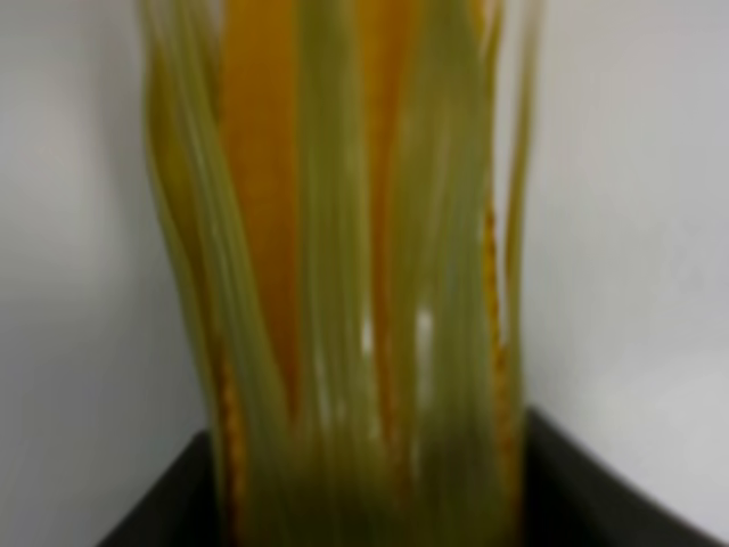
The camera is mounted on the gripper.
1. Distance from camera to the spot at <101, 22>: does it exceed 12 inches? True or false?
False
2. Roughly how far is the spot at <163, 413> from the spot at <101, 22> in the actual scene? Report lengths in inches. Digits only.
2.7
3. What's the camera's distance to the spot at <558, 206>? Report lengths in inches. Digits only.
5.1
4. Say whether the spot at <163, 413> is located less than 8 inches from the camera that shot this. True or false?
True
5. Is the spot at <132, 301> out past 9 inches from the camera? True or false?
False
